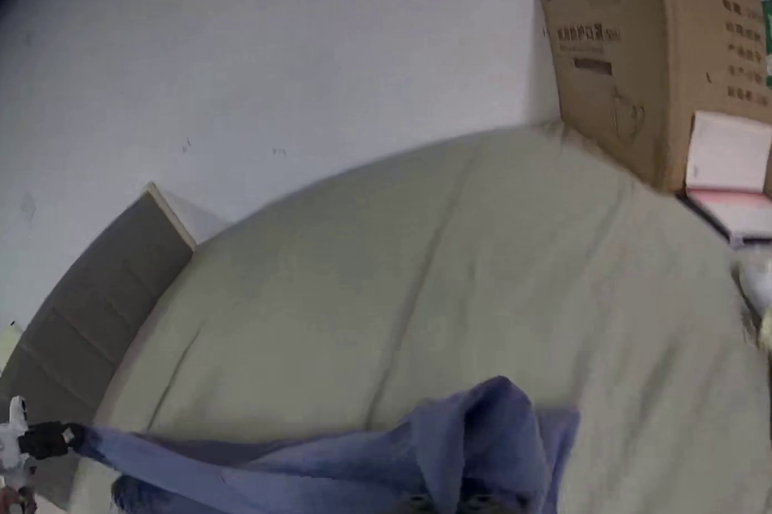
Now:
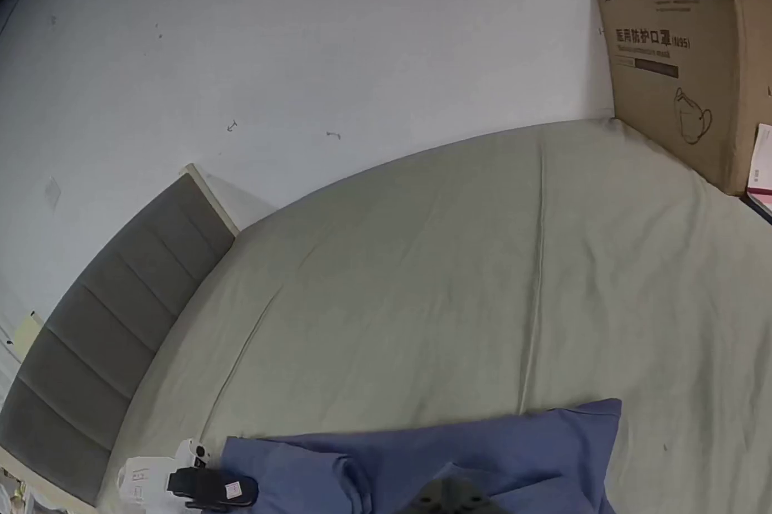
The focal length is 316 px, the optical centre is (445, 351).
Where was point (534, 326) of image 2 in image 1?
[396, 350]
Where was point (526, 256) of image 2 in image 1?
[411, 275]
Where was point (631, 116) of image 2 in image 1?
[574, 117]
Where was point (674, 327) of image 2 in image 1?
[544, 348]
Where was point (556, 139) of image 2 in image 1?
[489, 146]
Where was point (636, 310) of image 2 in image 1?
[504, 330]
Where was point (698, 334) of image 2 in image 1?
[574, 356]
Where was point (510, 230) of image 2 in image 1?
[406, 247]
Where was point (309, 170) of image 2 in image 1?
[260, 185]
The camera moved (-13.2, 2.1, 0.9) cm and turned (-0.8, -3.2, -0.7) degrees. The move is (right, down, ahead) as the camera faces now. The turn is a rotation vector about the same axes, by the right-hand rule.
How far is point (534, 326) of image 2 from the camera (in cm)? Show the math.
Match in image 1: (396, 350)
Lens distortion: small
Corrected for the turn = (396, 350) rotated by (0.8, 3.2, 0.7) degrees = (414, 345)
Parallax in x = 414 - 534 = -120 px
Pixels from centre = 414 - 445 = -31 px
Depth = (focal length * move right - pixels from centre * move ahead) / parallax = (316 * (-13.2) - (-31) * 0.9) / (-120) = (-4171.2 - (-27.9)) / (-120) = -4143.3 / (-120) = 34.5 cm
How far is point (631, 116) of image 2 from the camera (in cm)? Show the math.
Match in image 1: (574, 117)
Lens distortion: too large to triangulate
Depth ~ 65.6 cm
